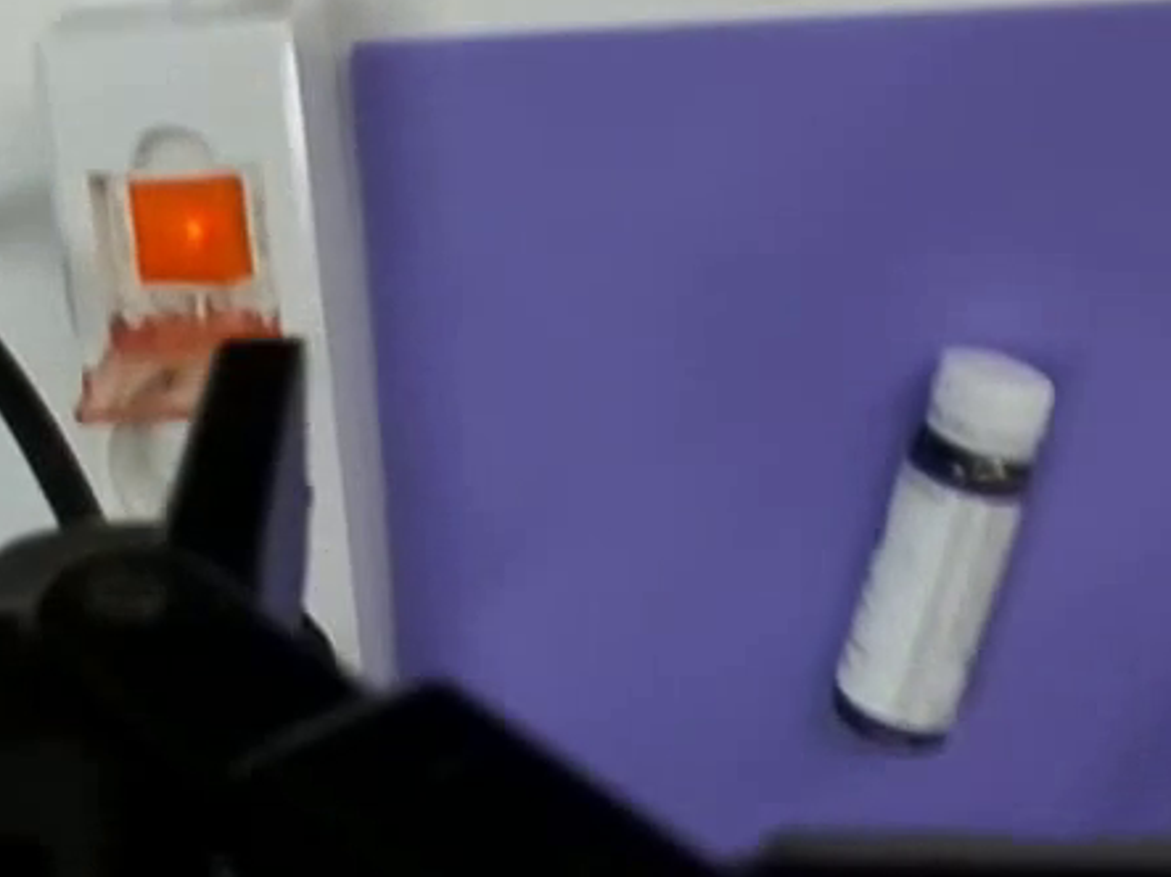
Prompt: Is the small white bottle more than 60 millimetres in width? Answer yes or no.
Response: no

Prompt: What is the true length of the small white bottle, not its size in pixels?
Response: approximately 82 millimetres

